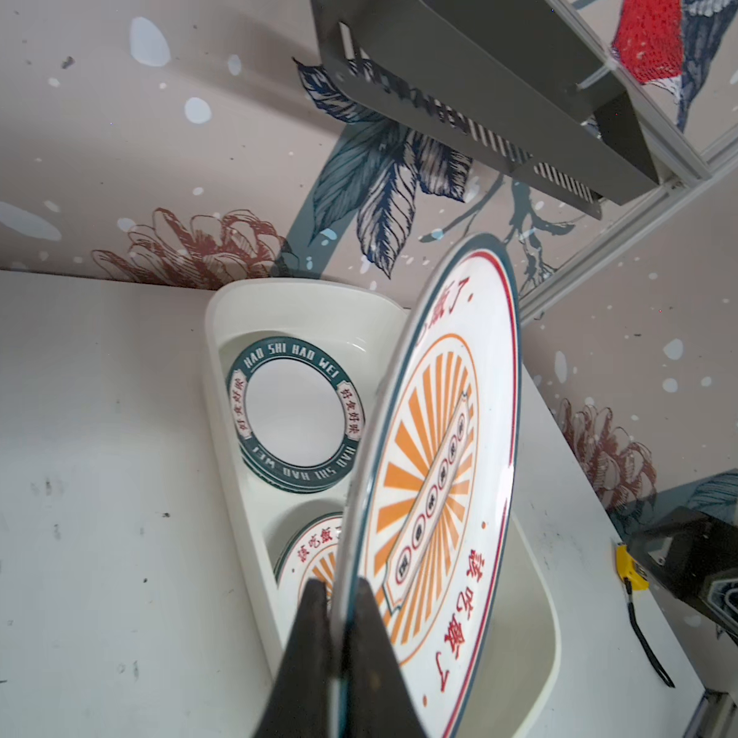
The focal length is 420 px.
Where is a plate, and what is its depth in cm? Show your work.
Position in the image: (294, 398)
Edge pixels: (275, 336), (318, 491)
Apparent span = sqrt((318 - 275)^2 + (491 - 336)^2) = 161 px
Actual span ≈ 18.4 cm
Depth = focal length * actual span / apparent span = 420 * 18.4 / 161 = 48.0 cm
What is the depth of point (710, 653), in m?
0.719
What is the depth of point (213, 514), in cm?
40.3
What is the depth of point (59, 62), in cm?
31.5
